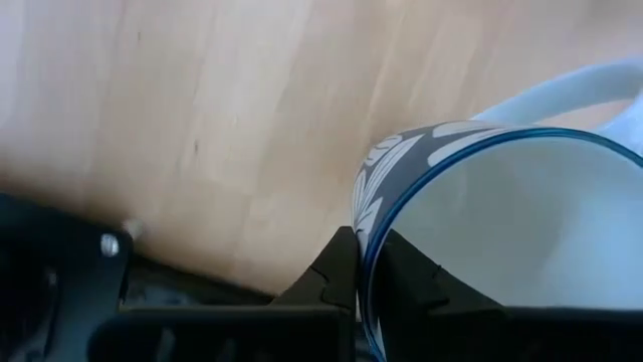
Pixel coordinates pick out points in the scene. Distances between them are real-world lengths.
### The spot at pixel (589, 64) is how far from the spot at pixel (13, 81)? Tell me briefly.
Estimated: 0.329 m.

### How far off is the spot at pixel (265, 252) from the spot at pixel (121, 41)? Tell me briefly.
About 0.145 m apart.

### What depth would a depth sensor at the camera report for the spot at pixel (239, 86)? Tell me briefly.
About 0.183 m.

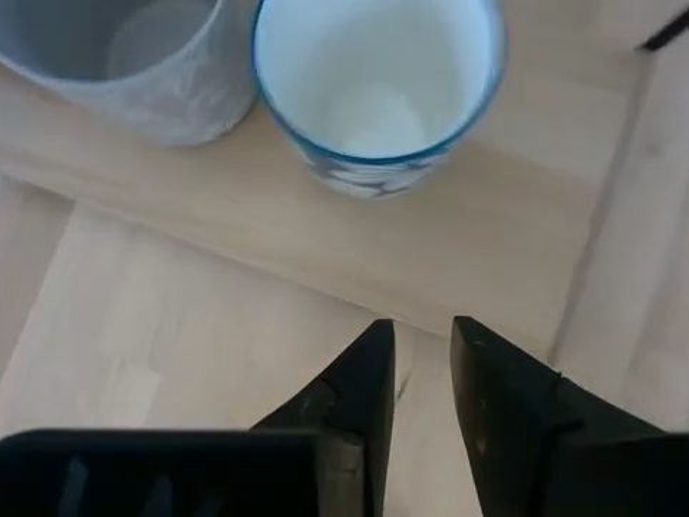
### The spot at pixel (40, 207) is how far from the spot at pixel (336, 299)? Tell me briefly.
Estimated: 0.195 m.

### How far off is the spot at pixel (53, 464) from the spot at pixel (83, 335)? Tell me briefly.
About 0.295 m apart.

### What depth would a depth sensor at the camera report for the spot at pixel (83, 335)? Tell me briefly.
About 0.294 m.

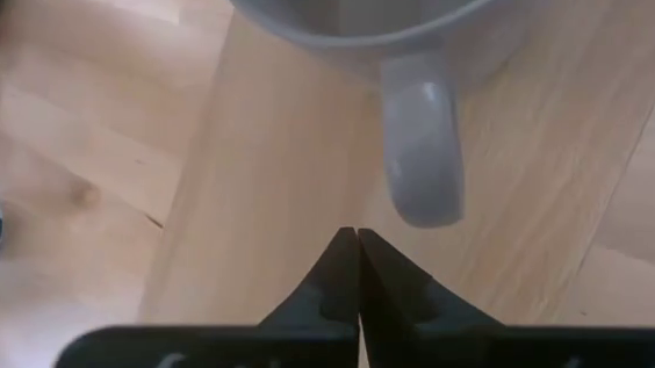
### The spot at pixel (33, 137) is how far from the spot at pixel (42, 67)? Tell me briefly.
Estimated: 0.063 m.

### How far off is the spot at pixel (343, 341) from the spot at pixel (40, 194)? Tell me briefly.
About 0.394 m apart.

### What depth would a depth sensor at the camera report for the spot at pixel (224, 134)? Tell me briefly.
About 0.212 m.

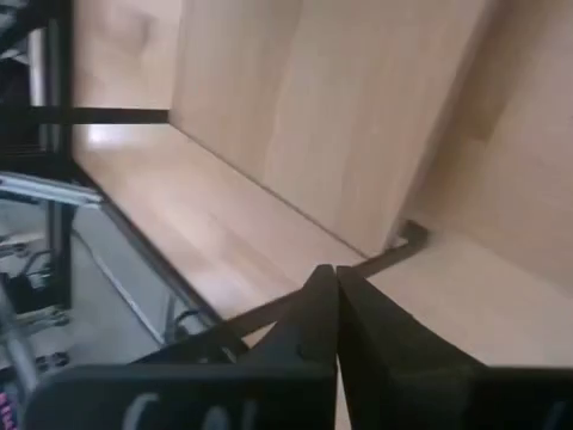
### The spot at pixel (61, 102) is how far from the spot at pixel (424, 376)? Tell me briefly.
Estimated: 0.642 m.

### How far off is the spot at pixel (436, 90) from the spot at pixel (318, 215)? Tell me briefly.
About 0.088 m apart.

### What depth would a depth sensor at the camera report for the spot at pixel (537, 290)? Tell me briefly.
About 0.178 m.

